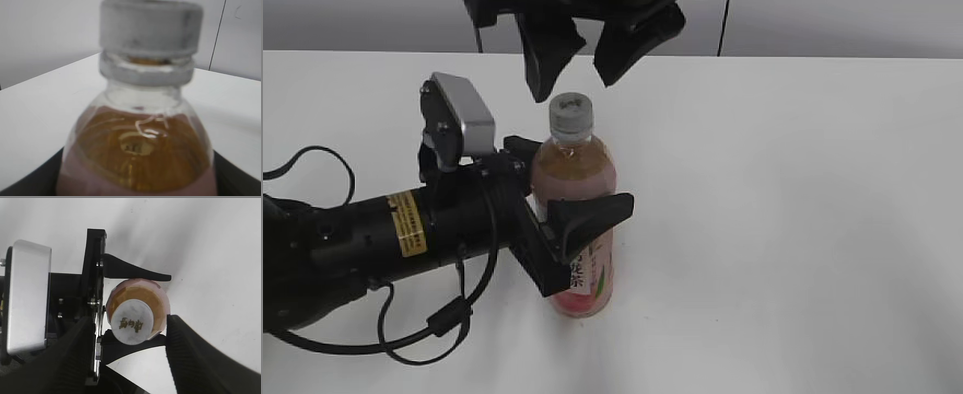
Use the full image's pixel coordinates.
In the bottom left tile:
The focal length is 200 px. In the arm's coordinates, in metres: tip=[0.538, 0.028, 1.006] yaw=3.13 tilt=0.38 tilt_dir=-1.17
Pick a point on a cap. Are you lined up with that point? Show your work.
Cap: at (132, 324)
Spot straight below the gripper: (131, 325)
Gap right in the picture ≈ 0.001 m
Gap up in the picture ≈ 0.001 m
Picture right, in the arm's axes = (cos(yaw), sin(yaw)) = (cos(3.13), sin(3.13)) = (-1.000, 0.012)
Picture up, in the arm's axes = (-sin(yaw), cos(yaw)) = (-0.012, -1.000)
Move = gap right × picture right + gap up × picture up = 0.001 × (-1.000, 0.012) + 0.001 × (-0.012, -1.000) = (-0.001, -0.001) m
New position = tip + move = (0.538, 0.028) + (-0.001, -0.001) = (0.537, 0.027) m
Length of the move = √((-0.001)² + (-0.001)²) = 0.001 m
Lined up (within 0.02 m)? 0.001 < 0.02, so yes
